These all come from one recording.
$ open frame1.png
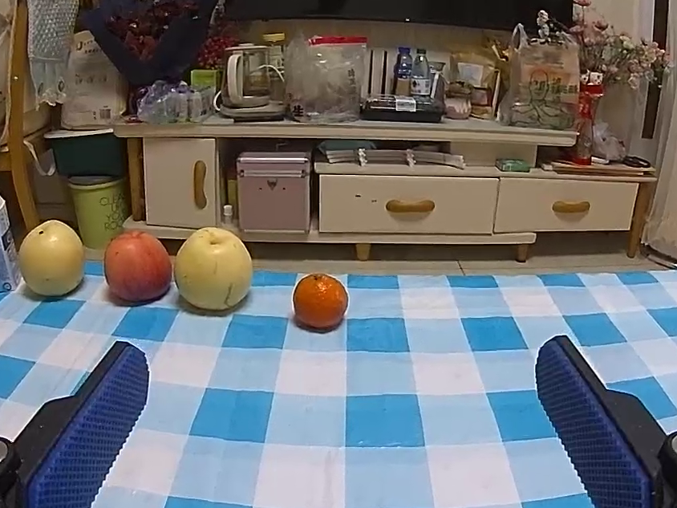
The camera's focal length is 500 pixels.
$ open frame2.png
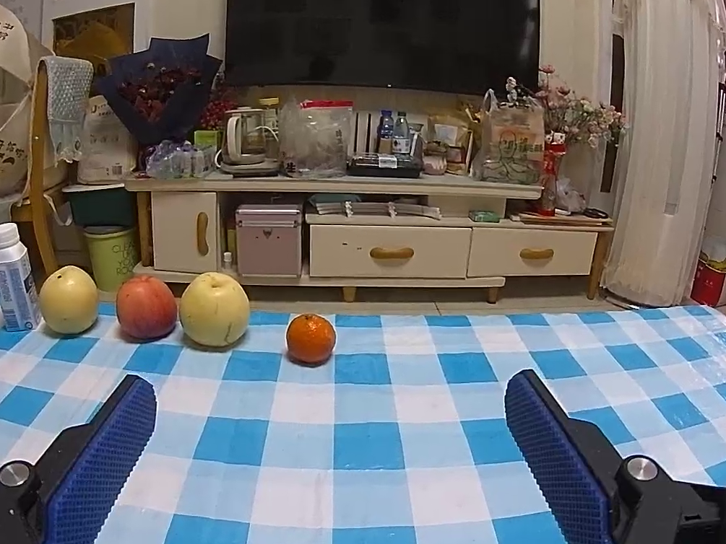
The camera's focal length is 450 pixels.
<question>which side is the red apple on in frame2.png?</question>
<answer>Left.</answer>
